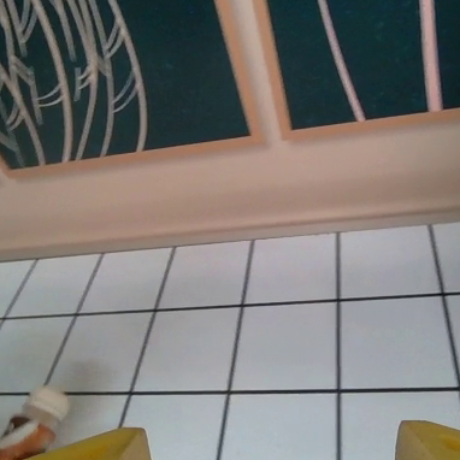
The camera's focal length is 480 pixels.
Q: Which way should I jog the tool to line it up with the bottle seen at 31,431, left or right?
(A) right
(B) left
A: B
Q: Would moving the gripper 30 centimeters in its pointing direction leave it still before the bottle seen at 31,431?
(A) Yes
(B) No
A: B
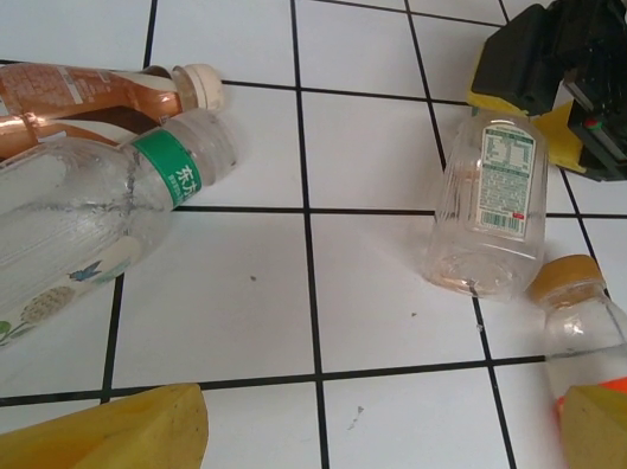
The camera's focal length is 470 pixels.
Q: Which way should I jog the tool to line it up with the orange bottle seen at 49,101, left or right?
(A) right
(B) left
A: B
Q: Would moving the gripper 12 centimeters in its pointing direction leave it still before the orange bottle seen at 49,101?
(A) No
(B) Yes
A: B
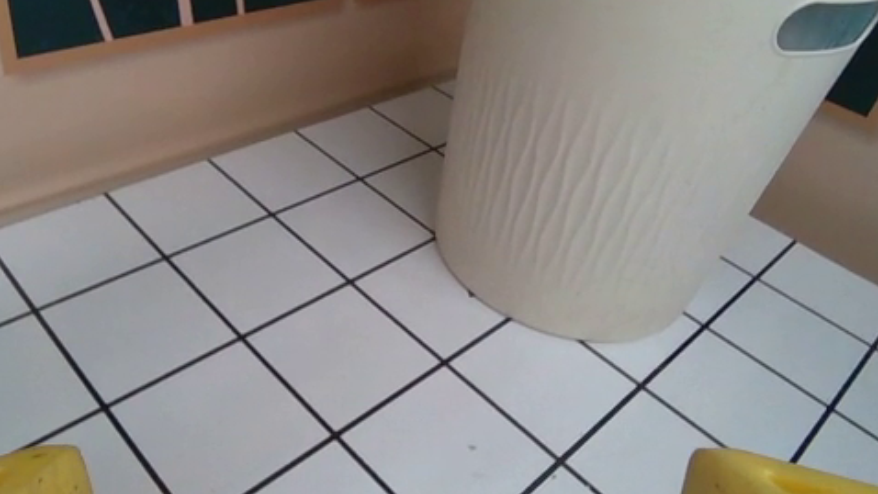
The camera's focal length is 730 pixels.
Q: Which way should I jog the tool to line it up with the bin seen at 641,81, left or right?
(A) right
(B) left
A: A
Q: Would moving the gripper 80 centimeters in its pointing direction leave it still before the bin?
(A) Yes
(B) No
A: B
